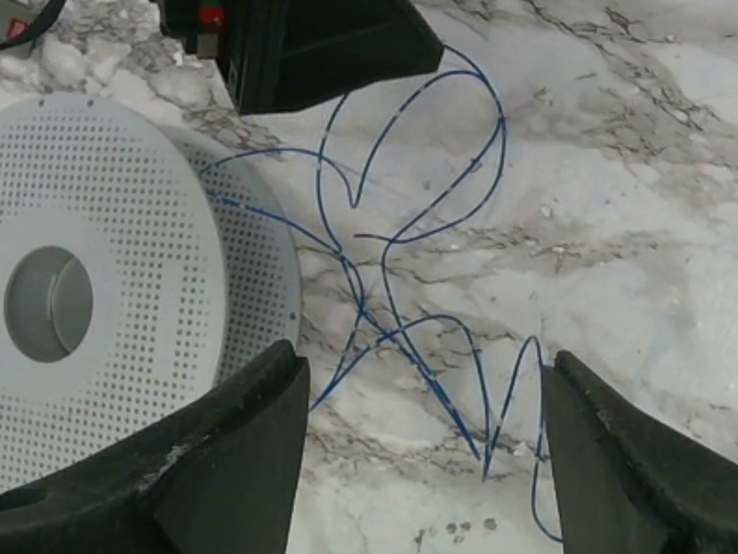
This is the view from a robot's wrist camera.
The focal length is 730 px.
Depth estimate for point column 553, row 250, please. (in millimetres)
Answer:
Its depth is about 326 millimetres.
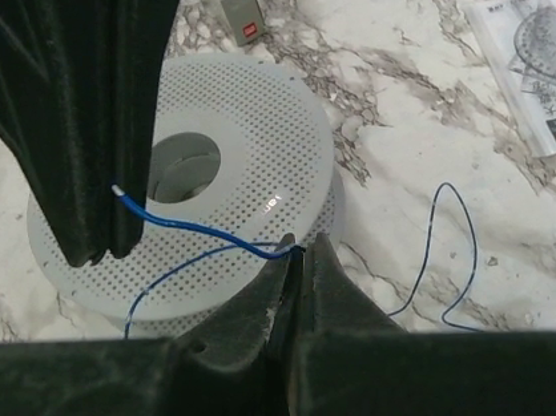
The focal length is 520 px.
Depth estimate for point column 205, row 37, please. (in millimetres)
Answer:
Its depth is about 497 millimetres.
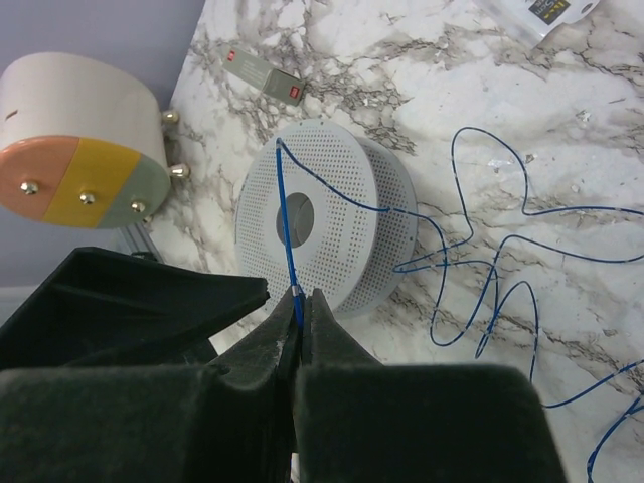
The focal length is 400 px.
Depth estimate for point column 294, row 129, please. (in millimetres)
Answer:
Its depth is about 398 millimetres.
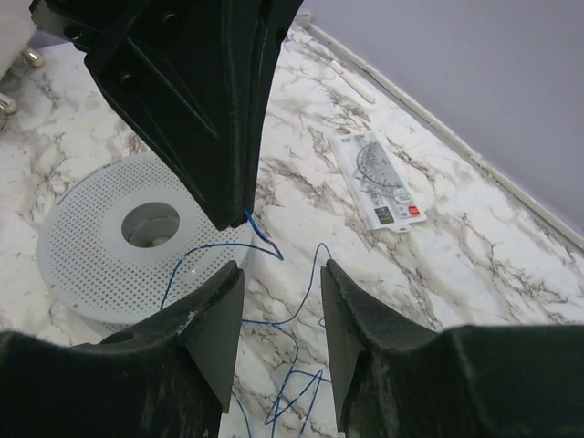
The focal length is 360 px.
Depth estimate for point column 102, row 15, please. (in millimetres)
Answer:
Its depth is about 133 millimetres.
